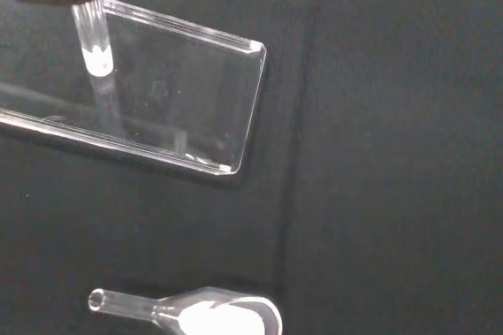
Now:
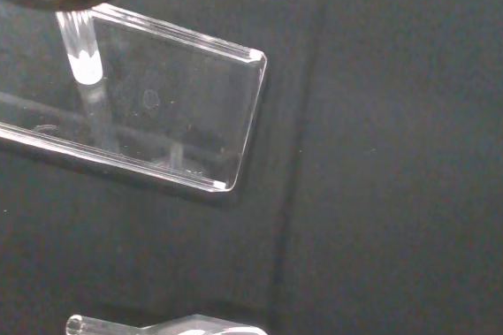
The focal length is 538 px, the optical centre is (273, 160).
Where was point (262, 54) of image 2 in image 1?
[261, 45]
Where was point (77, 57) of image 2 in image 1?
[90, 51]
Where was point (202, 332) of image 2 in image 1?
[213, 303]
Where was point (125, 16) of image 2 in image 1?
[131, 11]
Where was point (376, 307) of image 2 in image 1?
[371, 279]
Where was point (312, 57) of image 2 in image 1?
[309, 47]
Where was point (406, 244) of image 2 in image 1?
[399, 221]
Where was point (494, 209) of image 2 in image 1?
[481, 188]
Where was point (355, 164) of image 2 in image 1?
[351, 148]
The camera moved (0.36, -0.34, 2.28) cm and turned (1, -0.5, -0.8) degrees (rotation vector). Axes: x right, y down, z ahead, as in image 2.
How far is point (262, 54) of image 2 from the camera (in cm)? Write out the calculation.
Match in image 1: (261, 45)
Lens distortion: small
Without the rotation = (261, 45) rotated by (-1, 0.5, 0.8) degrees = (267, 55)
Parallax in x = 267 − 262 = 5 px, too small to triangulate
Depth by eye ≈ 35.5 cm
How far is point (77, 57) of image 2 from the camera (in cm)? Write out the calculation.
Match in image 1: (90, 51)
Lens distortion: small
Without the rotation = (90, 51) rotated by (-1, 0.5, 0.8) degrees = (97, 59)
Parallax in x = 97 − 77 = 20 px
Pixels from centre = 97 − 273 = -176 px
Depth = (focal length × move right − pixels from centre × move ahead) / parallax = (538 × 0.36 − (-176) × 2.28) / 20 = (193.68 − (-401.28)) / 20 = 594.96 / 20 = 29.7 cm
